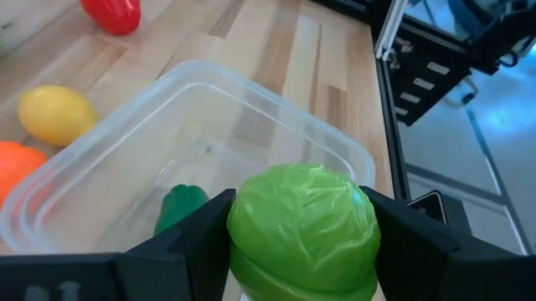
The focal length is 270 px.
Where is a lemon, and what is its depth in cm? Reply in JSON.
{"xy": [55, 115], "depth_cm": 18.5}
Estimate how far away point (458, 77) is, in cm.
56.9
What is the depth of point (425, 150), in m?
1.803
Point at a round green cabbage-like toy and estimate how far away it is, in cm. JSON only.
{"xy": [303, 225], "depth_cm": 7.2}
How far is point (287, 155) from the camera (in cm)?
27.5
